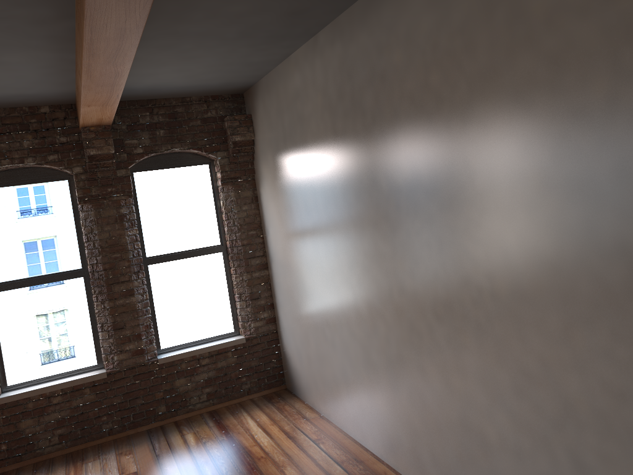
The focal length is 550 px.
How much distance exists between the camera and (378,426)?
4302 millimetres

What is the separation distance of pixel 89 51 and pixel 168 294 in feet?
11.3

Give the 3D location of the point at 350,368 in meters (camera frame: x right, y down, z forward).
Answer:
(0.28, 1.32, 4.63)

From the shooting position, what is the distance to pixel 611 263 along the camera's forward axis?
2.20 meters

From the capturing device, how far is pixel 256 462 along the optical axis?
459cm

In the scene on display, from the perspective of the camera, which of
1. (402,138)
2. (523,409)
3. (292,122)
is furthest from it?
(292,122)

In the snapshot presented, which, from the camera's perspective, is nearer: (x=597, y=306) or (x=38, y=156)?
(x=597, y=306)

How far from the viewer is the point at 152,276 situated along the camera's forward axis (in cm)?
590

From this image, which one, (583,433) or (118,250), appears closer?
(583,433)

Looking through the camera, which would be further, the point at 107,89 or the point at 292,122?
the point at 292,122

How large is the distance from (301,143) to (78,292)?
282 cm

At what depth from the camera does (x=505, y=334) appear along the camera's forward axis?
2.83 meters

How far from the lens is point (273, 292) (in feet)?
20.4

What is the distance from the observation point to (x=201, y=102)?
597 centimetres

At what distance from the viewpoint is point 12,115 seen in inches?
206

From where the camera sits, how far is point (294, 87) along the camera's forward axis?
483 centimetres

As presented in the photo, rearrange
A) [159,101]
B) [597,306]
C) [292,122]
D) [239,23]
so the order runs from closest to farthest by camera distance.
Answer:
[597,306]
[239,23]
[292,122]
[159,101]

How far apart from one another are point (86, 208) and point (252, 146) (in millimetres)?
1850

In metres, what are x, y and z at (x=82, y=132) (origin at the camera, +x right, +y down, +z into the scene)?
(-2.27, -0.77, 5.31)

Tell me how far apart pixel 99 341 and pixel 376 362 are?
3.07 meters

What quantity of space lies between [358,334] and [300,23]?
243 cm

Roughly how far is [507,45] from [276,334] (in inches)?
178

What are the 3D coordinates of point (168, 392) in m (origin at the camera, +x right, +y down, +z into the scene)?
(-1.56, 1.90, 5.77)
